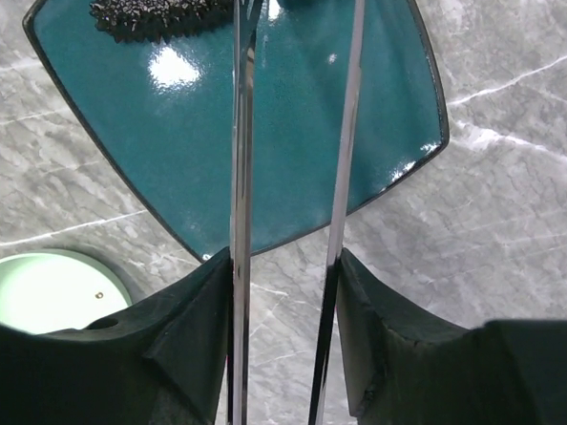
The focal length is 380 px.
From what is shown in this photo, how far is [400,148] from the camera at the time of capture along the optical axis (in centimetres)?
21.1

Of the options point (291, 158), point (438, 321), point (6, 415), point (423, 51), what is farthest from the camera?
point (291, 158)

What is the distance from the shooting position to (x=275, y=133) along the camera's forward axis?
21.6 centimetres

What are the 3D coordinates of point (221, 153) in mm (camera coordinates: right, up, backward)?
(-36, 35, -222)

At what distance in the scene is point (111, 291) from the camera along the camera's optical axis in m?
0.278

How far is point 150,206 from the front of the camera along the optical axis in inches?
9.18

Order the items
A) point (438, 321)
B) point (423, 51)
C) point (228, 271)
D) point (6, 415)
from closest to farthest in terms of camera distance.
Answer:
point (6, 415) < point (438, 321) < point (228, 271) < point (423, 51)

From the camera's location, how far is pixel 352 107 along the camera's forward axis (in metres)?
0.206

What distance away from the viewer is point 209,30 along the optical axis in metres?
0.197

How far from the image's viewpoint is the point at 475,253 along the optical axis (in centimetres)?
25.5

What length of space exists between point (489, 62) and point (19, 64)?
27.3 centimetres

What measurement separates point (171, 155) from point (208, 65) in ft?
0.184

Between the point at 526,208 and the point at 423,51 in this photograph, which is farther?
the point at 526,208

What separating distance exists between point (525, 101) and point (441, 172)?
0.062 metres

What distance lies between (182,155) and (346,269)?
143mm

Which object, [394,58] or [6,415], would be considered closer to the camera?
[6,415]

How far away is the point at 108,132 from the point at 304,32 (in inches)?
4.85

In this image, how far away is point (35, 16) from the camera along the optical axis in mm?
190

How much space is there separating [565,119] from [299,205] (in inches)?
6.63

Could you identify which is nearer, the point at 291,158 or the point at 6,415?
the point at 6,415

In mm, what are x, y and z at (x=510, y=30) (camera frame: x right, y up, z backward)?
(125, 101, -199)

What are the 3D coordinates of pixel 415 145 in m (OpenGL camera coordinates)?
(0.075, 0.038, -0.209)

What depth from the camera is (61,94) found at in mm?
208
